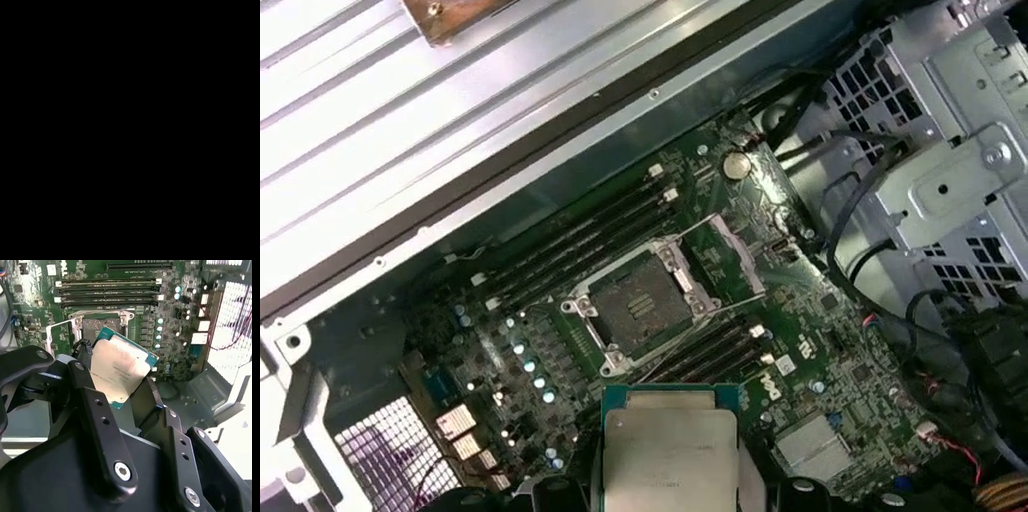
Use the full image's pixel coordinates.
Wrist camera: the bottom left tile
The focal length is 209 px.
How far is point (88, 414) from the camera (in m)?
0.08
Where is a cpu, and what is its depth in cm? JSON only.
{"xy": [119, 367], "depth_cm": 15.1}
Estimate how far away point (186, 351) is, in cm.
35.3
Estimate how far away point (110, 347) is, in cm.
14.3
